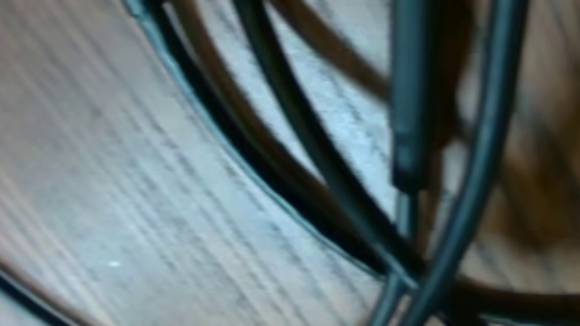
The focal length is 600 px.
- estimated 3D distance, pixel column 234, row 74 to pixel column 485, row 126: 4.4 centimetres
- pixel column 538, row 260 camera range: 9.8 centimetres
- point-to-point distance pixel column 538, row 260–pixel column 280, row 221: 5.0 centimetres
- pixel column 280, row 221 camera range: 12.0 centimetres
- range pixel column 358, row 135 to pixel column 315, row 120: 0.8 centimetres
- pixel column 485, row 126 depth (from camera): 8.7 centimetres
